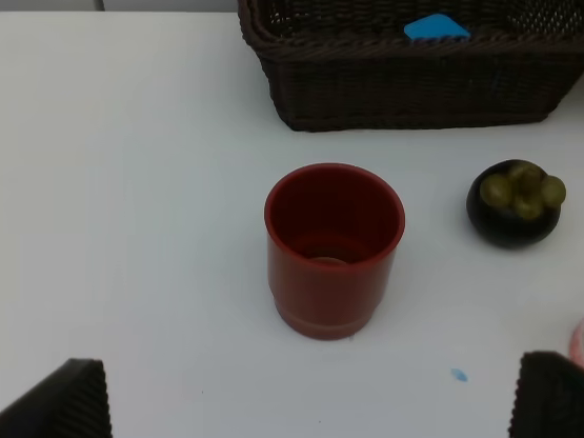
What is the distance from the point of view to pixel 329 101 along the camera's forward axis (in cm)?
50.2

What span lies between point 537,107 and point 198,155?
11.02 inches

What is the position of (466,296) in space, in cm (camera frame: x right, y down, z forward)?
(11.8, 5.2, 43.7)

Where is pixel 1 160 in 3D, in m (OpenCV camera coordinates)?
(-0.224, -0.045, 0.496)

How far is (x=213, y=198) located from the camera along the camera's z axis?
48.3 centimetres

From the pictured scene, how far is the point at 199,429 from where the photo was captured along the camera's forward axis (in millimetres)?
373

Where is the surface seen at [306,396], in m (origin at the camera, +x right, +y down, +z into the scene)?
(0.009, 0.107, 0.388)

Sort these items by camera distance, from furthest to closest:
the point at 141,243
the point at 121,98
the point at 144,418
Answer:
the point at 121,98, the point at 141,243, the point at 144,418

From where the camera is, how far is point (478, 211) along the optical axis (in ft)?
1.465

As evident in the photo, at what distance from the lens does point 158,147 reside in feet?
1.685

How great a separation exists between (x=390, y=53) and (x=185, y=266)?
0.680ft

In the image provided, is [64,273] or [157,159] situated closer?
[64,273]

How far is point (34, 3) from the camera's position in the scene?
666mm

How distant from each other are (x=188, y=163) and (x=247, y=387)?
0.636ft

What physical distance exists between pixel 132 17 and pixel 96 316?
1.112 feet

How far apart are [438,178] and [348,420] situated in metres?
0.213

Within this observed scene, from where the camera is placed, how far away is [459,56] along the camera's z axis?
460mm

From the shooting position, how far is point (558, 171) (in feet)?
1.700

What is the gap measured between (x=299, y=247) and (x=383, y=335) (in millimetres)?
79

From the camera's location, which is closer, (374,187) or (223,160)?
(374,187)

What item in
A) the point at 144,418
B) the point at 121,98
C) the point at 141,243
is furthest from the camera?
the point at 121,98

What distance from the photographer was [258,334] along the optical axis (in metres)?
0.413

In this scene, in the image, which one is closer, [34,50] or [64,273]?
[64,273]
